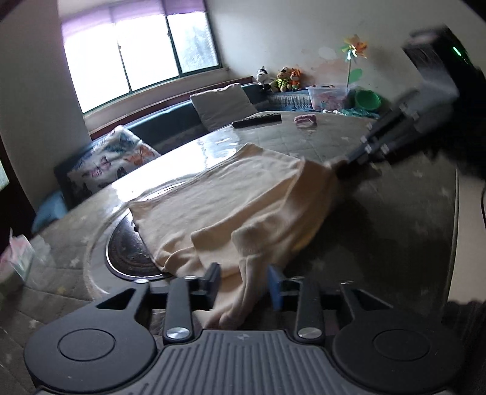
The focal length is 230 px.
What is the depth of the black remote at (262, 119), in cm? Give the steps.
Actual span ≈ 16.2 cm
Edge pixels: (231, 124), (281, 117)
Span in the image = √((281 − 231)² + (124 − 117)²) = 50 px
Distance from the camera = focal length × actual span ÷ span in the image = 230 × 16.2 ÷ 50 = 74.5 cm
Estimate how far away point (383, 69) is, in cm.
134.8
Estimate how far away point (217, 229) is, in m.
0.24
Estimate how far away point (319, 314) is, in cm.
7.1
